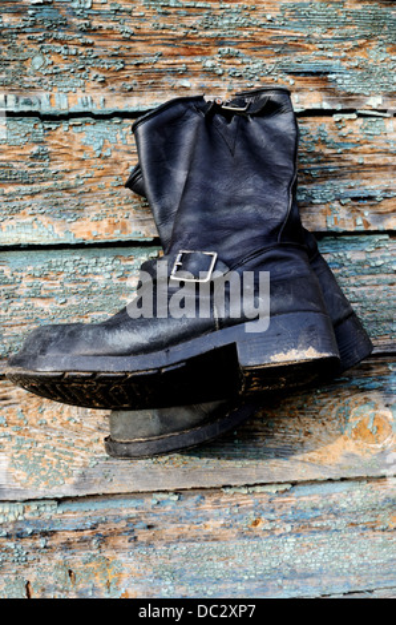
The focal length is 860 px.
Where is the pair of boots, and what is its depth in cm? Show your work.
Pixel: (206, 286)
Endpoints: (134, 454), (289, 92)
Apparent size = √((289 − 134)² + (454 − 92)²) = 394 px
Actual size ≈ 36.0 cm
Depth = focal length × actual size ÷ apparent size = 860 × 36.0 ÷ 394 = 78.6 cm
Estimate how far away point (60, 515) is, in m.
0.93
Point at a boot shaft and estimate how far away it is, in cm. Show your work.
Pixel: (221, 172)
Endpoints: (140, 119), (299, 224)
Apparent size = √((299 − 140)² + (224 − 119)²) = 191 px
Actual size ≈ 18.3 cm
Depth = focal length × actual size ÷ apparent size = 860 × 18.3 ÷ 191 = 82.4 cm
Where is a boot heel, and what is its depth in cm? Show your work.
Pixel: (287, 351)
Endpoints: (239, 366), (334, 338)
Apparent size = √((334 − 239)² + (366 − 338)²) = 99 px
Actual size ≈ 8.5 cm
Depth = focal length × actual size ÷ apparent size = 860 × 8.5 ÷ 99 = 73.8 cm
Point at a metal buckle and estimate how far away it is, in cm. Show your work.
Pixel: (181, 263)
Endpoints: (170, 271), (215, 261)
Apparent size = √((215 − 170)² + (271 − 261)²) = 46 px
Actual size ≈ 4.3 cm
Depth = focal length × actual size ÷ apparent size = 860 × 4.3 ÷ 46 = 80.4 cm
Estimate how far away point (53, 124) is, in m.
0.91
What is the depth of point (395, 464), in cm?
93.9
